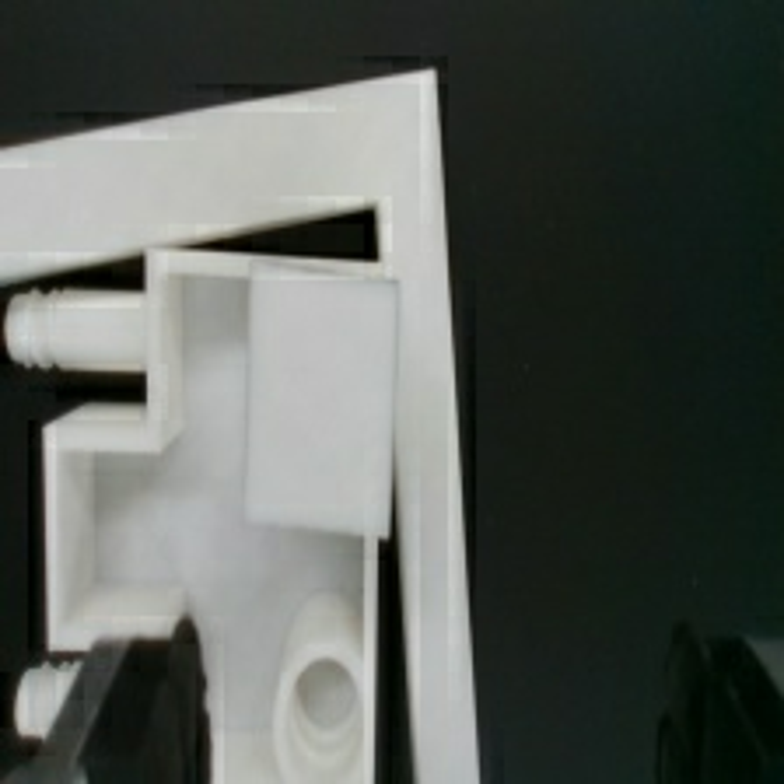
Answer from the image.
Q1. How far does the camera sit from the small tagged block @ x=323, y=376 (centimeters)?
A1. 11.0

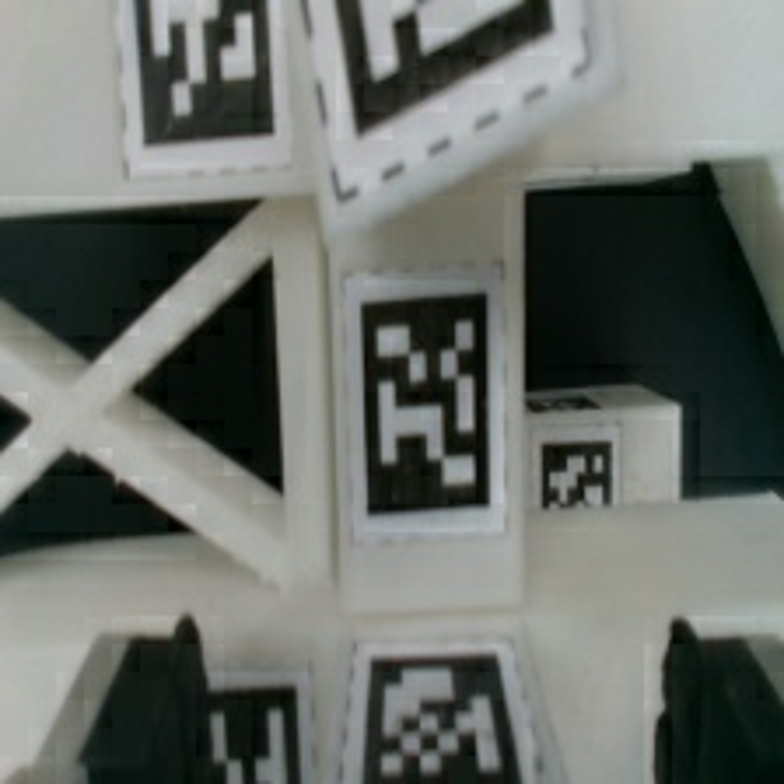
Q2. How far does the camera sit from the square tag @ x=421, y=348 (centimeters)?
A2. 8.7

